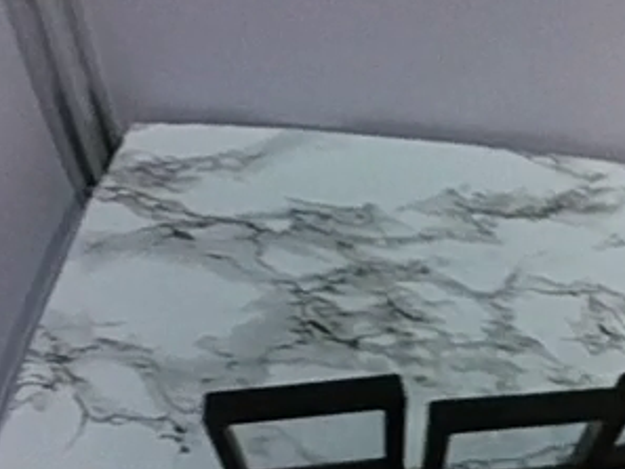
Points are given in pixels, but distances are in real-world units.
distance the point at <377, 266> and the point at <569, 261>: ~3.9 inches
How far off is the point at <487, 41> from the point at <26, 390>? ~11.6 inches
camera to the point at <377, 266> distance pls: ~14.3 inches
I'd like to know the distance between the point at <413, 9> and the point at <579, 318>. ~7.1 inches
